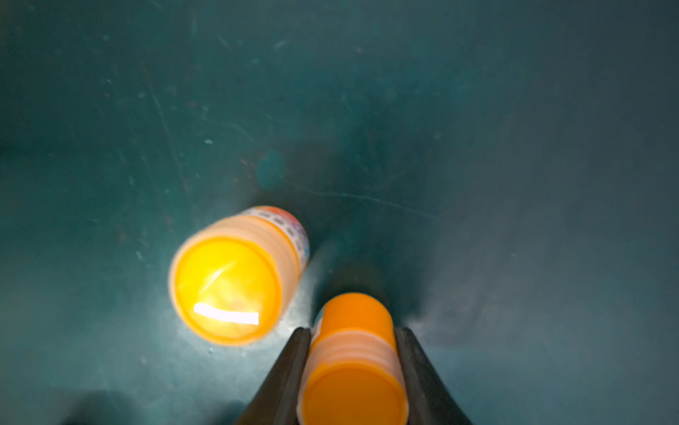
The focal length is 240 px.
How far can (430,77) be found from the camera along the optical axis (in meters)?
0.090

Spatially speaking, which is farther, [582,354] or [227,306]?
[582,354]

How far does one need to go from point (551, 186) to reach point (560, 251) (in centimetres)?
2.6

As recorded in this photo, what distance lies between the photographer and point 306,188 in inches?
3.84

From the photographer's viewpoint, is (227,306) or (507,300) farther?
(507,300)

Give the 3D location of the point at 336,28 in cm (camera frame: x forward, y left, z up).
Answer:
(8.8, 0.3, 6.2)

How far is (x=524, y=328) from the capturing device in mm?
106

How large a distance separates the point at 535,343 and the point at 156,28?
19.7cm

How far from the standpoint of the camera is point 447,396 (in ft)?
0.190

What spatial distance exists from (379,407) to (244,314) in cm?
4.3

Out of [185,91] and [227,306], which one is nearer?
[227,306]

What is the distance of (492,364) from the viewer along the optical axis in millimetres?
108

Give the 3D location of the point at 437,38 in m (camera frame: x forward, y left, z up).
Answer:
(0.088, -0.035, 0.059)

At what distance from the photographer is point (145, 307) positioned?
0.106 meters

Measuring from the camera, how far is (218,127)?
0.094 meters

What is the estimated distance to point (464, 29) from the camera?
0.288 ft

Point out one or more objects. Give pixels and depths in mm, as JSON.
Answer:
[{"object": "small orange jar", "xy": [235, 276], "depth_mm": 66}]

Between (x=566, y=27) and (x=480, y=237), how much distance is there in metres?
0.078
